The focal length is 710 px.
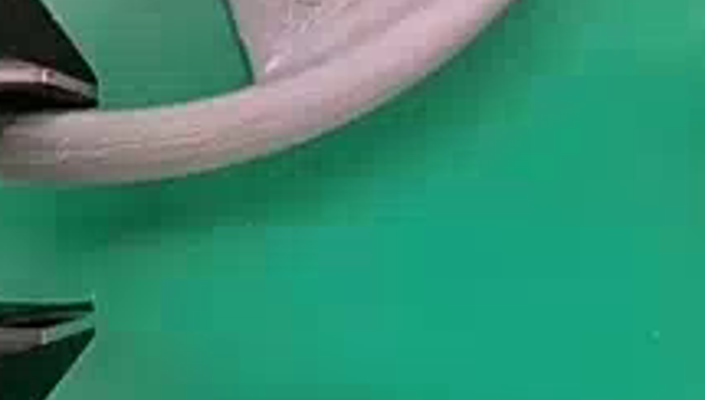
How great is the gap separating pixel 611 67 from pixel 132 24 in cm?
15.4

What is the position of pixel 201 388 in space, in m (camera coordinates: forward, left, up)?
(0.206, 0.043, -0.055)

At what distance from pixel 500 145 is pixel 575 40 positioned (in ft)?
0.147

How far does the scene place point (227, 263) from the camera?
0.206 metres

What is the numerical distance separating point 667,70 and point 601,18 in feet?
0.106

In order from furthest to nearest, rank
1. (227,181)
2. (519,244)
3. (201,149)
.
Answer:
(519,244)
(227,181)
(201,149)

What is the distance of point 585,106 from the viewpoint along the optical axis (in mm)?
236

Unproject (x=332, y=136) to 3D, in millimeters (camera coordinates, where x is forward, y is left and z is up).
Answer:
(212, 6, 19)

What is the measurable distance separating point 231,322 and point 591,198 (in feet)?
0.415

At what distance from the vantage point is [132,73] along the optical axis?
20.1cm

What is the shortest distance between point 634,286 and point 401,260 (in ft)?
0.294

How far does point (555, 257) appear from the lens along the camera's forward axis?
0.775 feet

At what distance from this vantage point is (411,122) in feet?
0.718

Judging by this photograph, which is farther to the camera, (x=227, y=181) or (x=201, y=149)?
(x=227, y=181)

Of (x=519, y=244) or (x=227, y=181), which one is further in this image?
(x=519, y=244)

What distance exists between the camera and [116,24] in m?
0.199

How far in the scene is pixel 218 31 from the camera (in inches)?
8.09

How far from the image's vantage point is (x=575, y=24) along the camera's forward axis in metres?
0.233

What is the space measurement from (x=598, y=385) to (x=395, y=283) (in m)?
0.087

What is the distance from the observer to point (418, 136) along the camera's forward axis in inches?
8.65

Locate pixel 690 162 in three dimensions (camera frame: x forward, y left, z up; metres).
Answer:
(0.250, -0.122, 0.014)

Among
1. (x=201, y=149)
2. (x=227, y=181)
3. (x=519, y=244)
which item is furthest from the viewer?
(x=519, y=244)
